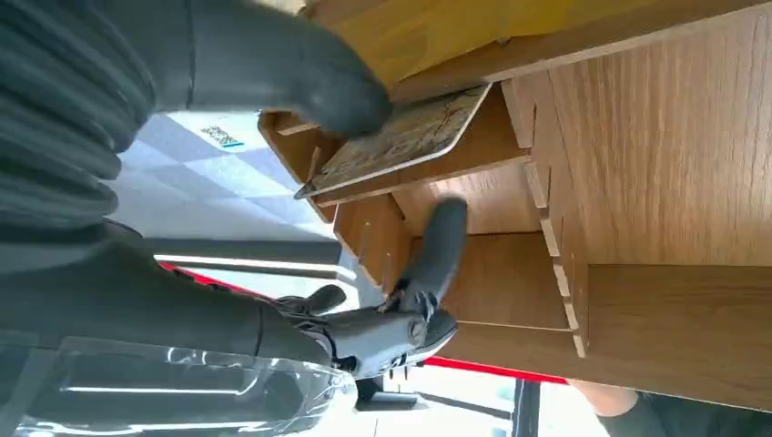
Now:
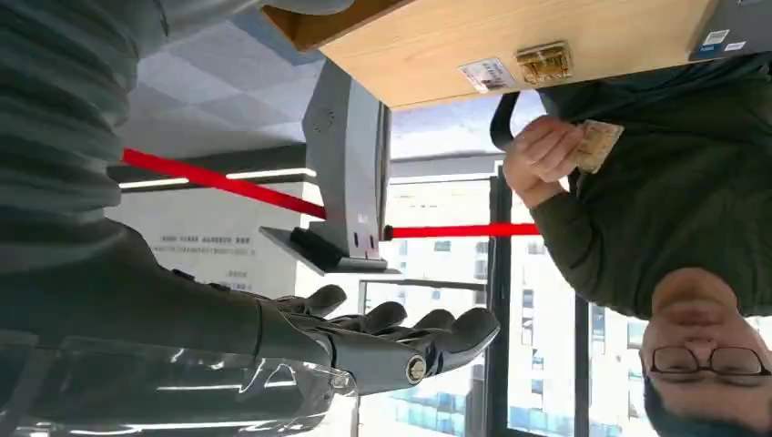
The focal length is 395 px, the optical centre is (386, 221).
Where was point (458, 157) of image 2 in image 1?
hidden
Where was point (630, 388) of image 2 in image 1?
out of view
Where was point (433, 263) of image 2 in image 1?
[456, 380]
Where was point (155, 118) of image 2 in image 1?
[206, 204]
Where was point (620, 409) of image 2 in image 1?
out of view
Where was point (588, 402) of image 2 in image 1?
out of view
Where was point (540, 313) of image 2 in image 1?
out of view
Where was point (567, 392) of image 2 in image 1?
out of view
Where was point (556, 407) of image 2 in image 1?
out of view
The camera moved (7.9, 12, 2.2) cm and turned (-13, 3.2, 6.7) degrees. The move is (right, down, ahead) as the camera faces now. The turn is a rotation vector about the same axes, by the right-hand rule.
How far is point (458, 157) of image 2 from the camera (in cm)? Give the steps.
Match in image 1: hidden, so can't triangulate
Depth ≈ 345.2 cm
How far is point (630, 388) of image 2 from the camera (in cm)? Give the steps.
Match in image 1: out of view, so can't triangulate
Depth ≈ 265.8 cm
